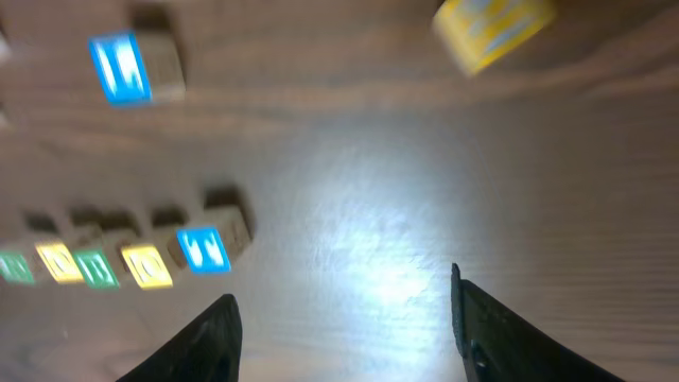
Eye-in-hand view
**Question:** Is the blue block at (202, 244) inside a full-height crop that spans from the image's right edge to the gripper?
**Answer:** no

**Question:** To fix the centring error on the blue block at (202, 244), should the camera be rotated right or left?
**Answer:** left

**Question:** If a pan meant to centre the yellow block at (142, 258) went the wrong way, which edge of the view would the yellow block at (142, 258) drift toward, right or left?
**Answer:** left

